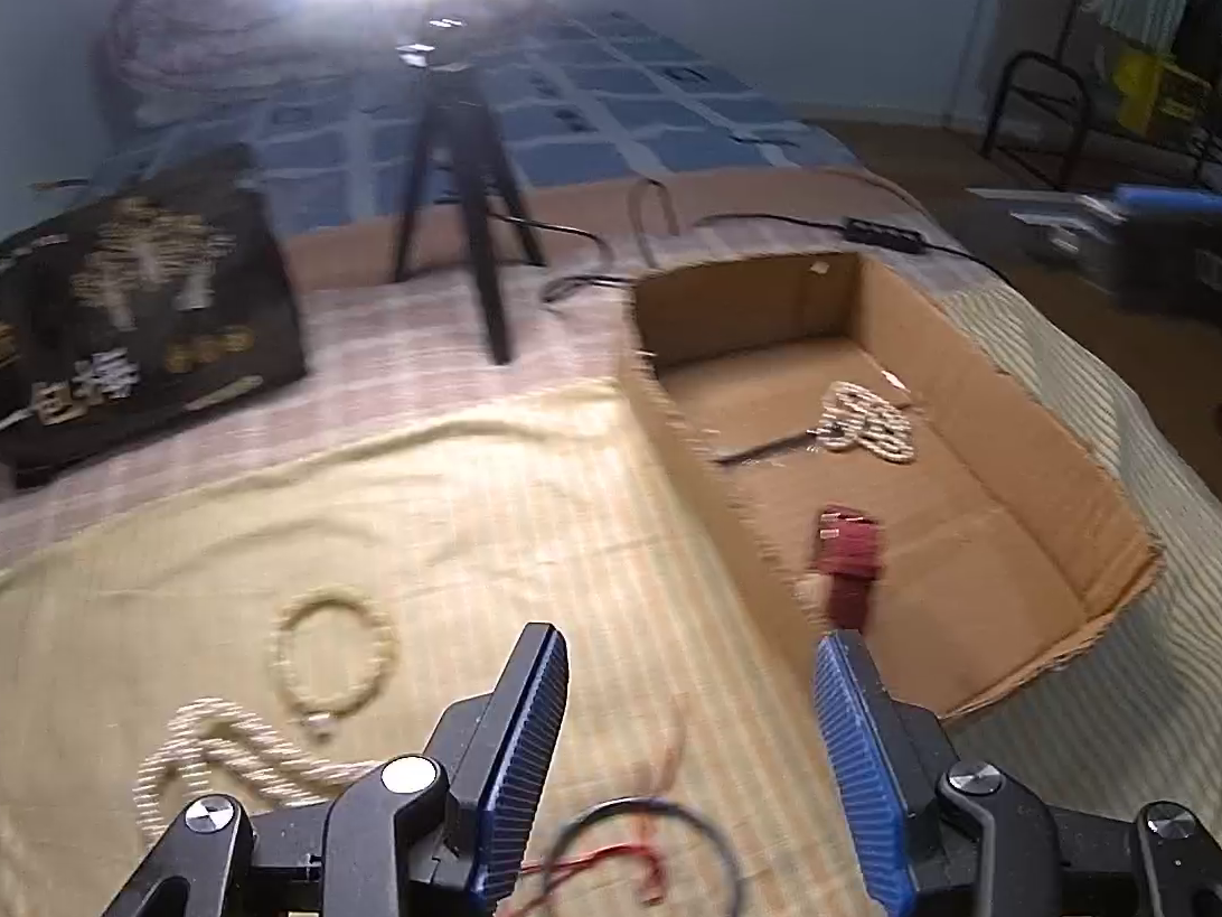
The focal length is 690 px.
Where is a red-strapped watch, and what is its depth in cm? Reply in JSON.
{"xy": [848, 543], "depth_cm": 24.4}
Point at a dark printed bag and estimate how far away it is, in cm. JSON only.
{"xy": [133, 316], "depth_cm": 28.4}
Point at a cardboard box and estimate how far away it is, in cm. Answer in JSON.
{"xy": [1016, 548], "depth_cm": 32.3}
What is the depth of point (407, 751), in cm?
23.4
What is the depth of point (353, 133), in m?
0.684
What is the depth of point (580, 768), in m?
0.240
